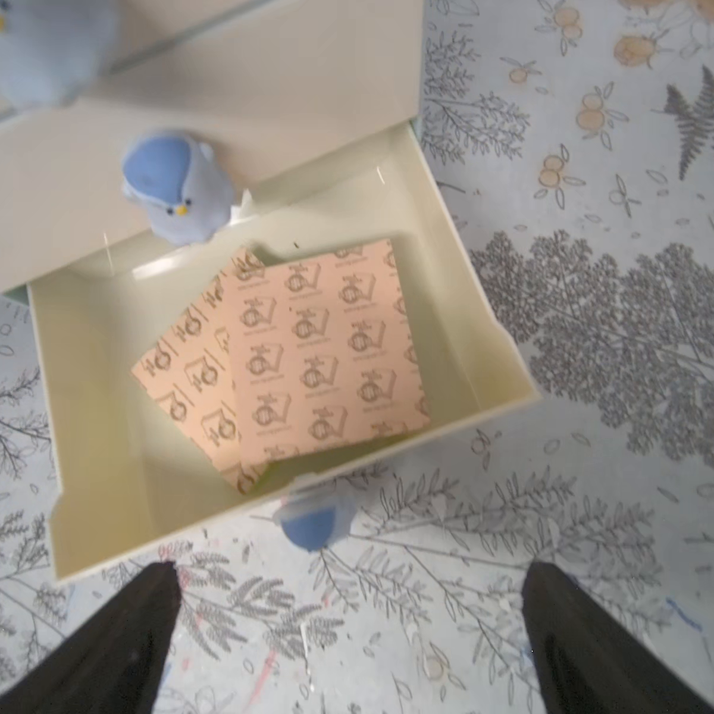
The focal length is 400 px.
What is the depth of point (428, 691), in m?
0.158
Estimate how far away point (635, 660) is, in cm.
6.5
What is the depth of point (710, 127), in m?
0.192
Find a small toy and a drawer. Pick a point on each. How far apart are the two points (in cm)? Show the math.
Small toy: at (179, 182), depth ~ 11.2 cm
Drawer: at (143, 487), depth ~ 18.7 cm
Difference across the image ~ 11.3 cm
Depth difference = 18.7 - 11.2 = 7.5 cm
Straight-line distance = sqrt(difference across the image**2 + depth difference**2) = sqrt(11.3**2 + 7.5**2) = 13.6 cm
